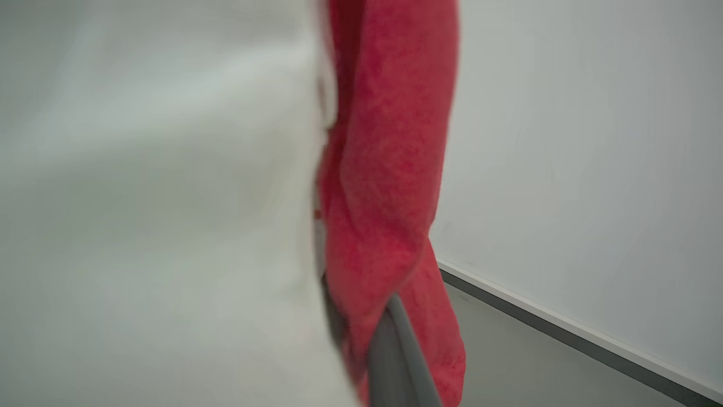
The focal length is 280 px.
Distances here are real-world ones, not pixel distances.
The spot at 638,88 lies at a distance from the spot at 514,59 of about 200mm.
Relative to the camera, the spot at 514,59 sits at a depth of 495mm.
Looking through the camera, the spot at 569,392 is about 505mm away.
From where the picture was taken, the spot at 453,157 is about 676mm away.
The estimated depth of the spot at 632,218 from the camera is 456mm.
Ranking the spot at 489,127 and the spot at 638,88 by depth, the farther comes out as the spot at 489,127.
